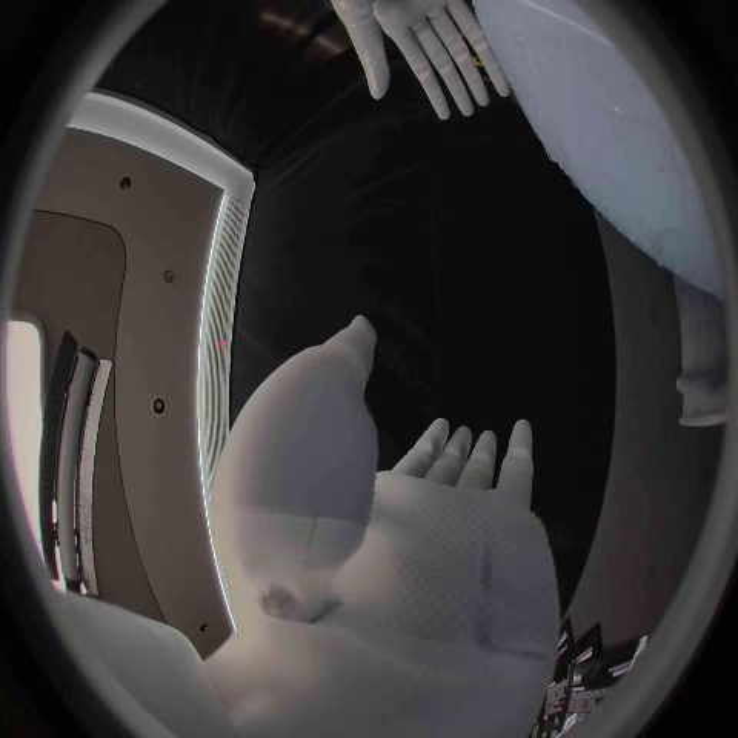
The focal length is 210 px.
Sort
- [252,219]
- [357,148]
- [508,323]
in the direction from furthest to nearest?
[252,219] > [357,148] > [508,323]

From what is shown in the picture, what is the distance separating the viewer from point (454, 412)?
0.582 m

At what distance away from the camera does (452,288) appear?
0.584 metres

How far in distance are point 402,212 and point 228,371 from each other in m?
1.317

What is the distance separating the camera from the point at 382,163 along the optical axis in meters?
0.686

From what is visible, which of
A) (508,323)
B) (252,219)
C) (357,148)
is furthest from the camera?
(252,219)

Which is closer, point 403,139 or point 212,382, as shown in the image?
point 403,139

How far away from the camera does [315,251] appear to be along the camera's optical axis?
0.846 meters

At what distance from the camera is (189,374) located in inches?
40.38

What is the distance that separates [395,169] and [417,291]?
419 mm

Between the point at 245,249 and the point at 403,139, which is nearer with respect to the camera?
the point at 403,139

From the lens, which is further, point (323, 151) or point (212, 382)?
point (212, 382)

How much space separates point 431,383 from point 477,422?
0.546ft

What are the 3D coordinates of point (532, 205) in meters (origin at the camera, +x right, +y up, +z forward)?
(0.501, 0.407, 0.450)

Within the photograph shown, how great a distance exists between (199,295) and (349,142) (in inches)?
44.66

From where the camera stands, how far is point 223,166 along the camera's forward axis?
2.789 ft

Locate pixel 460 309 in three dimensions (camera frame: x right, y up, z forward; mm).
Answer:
(266, 142, 575)

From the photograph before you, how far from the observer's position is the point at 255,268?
1.089 meters

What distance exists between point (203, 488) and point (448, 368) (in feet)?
5.304

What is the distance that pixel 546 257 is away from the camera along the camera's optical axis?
1.461 ft

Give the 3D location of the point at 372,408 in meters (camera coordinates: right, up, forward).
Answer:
(0.007, -0.105, 0.702)

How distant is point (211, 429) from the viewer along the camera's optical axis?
1.153m

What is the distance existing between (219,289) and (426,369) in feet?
4.436
